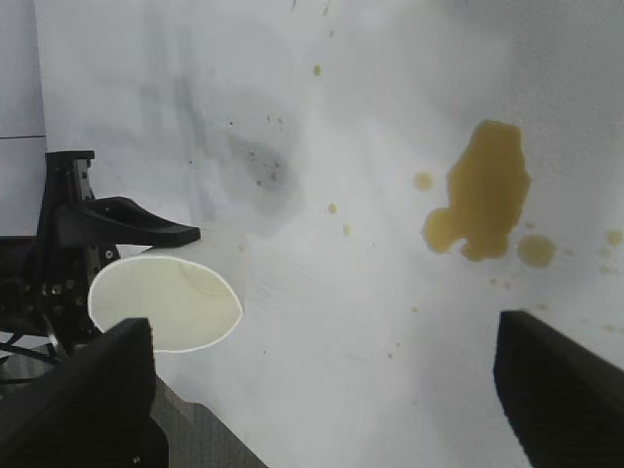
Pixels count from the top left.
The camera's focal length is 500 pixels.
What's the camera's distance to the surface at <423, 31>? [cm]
Roughly 27.5 cm from the viewpoint.

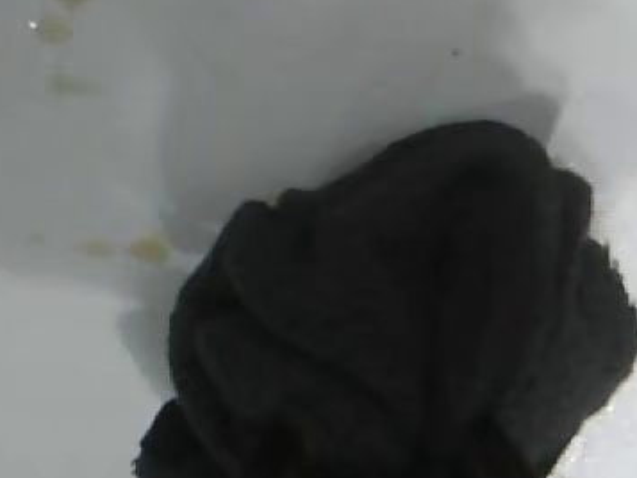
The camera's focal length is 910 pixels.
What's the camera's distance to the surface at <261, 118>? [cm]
Roughly 14.2 cm from the viewpoint.

